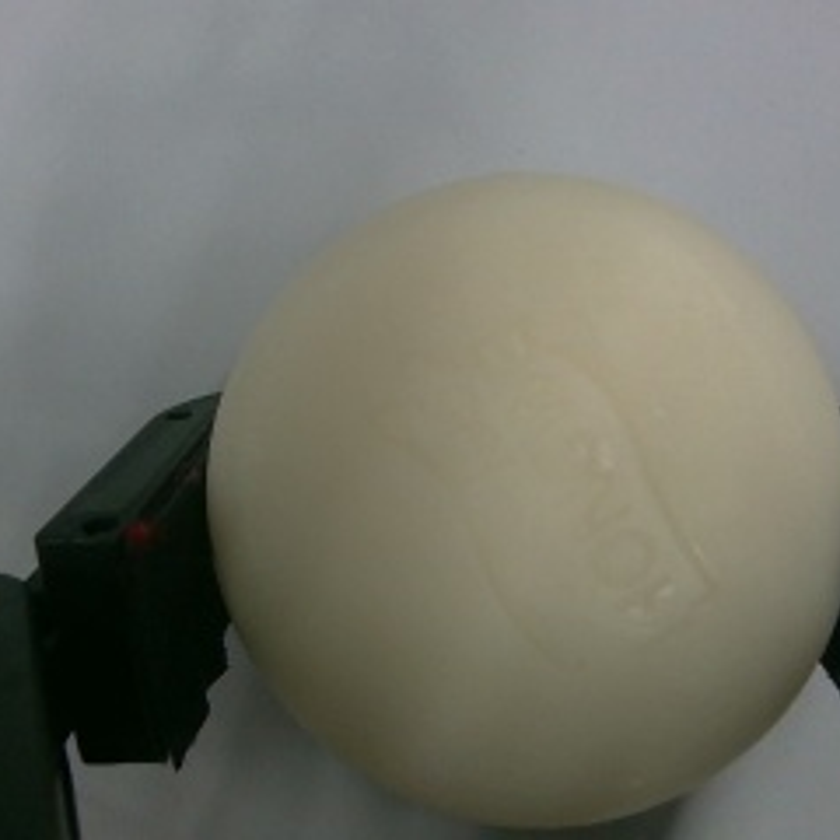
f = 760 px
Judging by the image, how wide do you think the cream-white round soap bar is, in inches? 2.2 inches
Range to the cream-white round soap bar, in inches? 2.5 inches
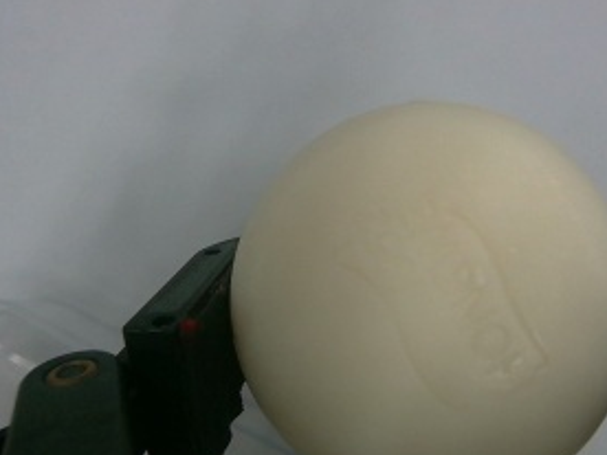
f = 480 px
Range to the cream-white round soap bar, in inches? 2.7 inches
